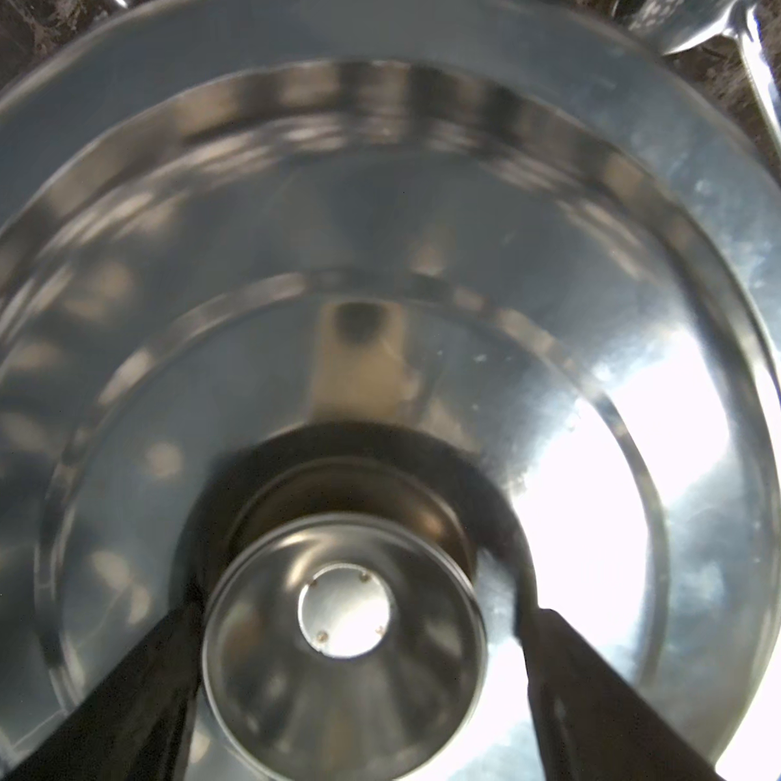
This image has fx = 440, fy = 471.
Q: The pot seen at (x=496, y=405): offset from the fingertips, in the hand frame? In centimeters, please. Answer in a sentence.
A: The hand-frame displacement from the fingertips to the pot is 3.2 cm right, 3.5 cm up and 2.9 cm forward.
